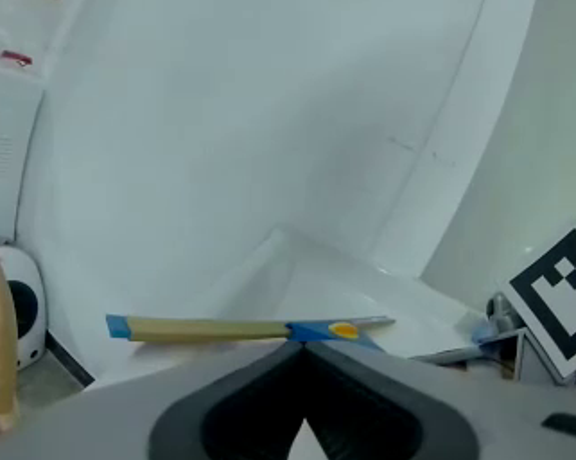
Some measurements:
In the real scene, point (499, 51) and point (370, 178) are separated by 332 mm, point to point.
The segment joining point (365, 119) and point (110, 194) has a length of 576 mm.
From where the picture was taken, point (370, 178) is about 431 mm away.
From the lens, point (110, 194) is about 572 mm away.
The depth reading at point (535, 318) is 110 mm.
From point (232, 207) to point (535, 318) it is 463 mm.
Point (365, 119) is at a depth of 418 mm.
